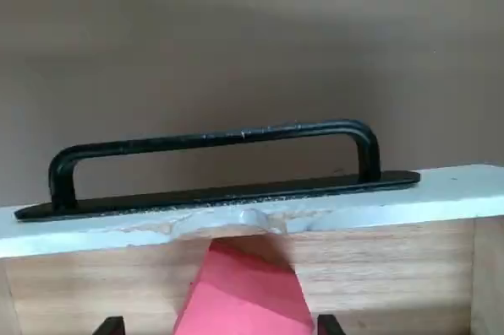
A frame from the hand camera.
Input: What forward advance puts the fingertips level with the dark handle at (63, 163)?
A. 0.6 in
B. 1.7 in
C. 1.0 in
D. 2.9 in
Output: A
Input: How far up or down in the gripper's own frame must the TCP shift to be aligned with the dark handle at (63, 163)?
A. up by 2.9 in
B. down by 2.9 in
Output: A
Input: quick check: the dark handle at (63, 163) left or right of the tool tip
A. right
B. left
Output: B
